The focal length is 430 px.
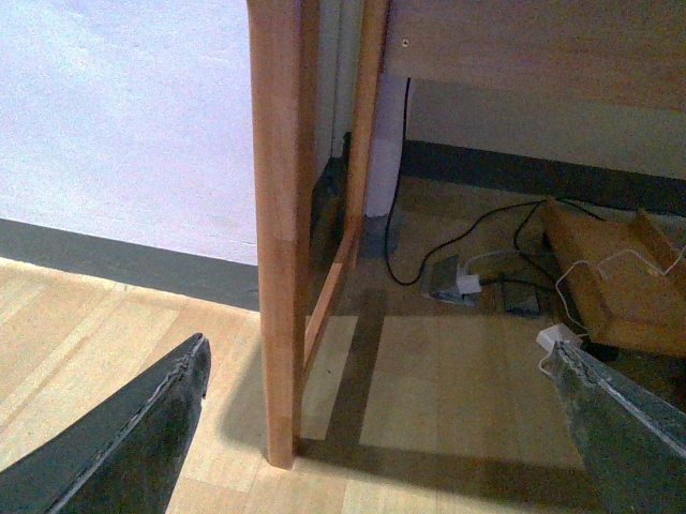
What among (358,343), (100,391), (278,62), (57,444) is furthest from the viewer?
(358,343)

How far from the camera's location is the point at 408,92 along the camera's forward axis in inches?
31.55

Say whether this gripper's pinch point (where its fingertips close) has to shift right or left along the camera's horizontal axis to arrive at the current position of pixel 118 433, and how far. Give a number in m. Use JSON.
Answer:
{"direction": "left", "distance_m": 0.045}

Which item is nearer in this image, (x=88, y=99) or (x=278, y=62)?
(x=278, y=62)

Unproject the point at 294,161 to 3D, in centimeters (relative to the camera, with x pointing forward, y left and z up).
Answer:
(32.3, 3.6, 7.7)

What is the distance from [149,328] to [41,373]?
18.0 cm

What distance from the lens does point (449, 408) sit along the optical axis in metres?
0.701

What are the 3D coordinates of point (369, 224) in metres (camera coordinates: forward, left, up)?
(0.917, -0.057, 0.083)

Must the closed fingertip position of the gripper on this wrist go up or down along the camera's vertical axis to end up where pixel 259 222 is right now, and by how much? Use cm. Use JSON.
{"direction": "up", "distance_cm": 5.6}

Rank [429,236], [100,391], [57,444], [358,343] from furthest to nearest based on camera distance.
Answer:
[429,236] → [358,343] → [100,391] → [57,444]

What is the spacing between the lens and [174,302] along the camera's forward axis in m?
0.865

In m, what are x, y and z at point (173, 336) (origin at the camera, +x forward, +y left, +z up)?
(0.796, 0.316, -0.138)

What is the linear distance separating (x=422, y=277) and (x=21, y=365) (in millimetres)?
795

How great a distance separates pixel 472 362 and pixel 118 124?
0.730 metres

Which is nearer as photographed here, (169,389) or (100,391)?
(169,389)

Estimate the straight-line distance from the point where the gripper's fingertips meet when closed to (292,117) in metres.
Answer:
0.241

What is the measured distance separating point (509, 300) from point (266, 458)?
0.626 meters

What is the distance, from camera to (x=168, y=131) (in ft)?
2.157

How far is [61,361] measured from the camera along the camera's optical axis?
0.727 m

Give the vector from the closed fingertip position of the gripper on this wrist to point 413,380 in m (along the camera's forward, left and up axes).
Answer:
(0.642, -0.114, -0.184)

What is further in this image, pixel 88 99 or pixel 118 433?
pixel 88 99

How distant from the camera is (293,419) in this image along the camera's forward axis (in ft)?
1.711

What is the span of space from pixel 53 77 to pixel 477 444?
2.821ft

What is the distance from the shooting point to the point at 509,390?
0.747 metres

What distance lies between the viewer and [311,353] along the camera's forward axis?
0.616 m

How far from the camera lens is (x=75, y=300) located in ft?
2.786

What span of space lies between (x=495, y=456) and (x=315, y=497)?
0.902ft
